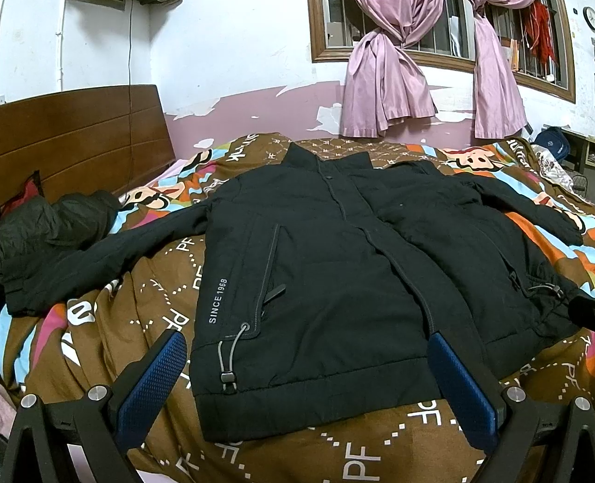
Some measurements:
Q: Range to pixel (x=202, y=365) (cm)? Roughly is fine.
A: 21 centimeters
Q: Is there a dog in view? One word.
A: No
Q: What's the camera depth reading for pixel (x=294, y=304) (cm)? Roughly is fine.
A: 26 centimeters
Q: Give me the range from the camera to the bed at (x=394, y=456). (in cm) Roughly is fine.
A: 15 centimeters
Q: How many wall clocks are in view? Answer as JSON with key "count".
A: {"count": 1}
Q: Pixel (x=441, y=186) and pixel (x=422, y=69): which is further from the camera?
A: Pixel (x=422, y=69)
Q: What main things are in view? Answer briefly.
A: Black jacket, bed, patterned bedding, pink curtains, window, gripper
